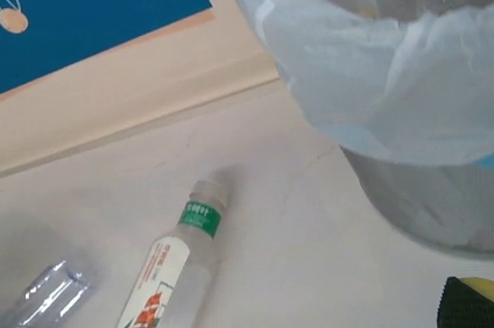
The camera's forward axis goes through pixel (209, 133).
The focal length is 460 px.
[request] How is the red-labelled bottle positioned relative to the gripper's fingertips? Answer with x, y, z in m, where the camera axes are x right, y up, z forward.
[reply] -0.040, -0.116, 0.310
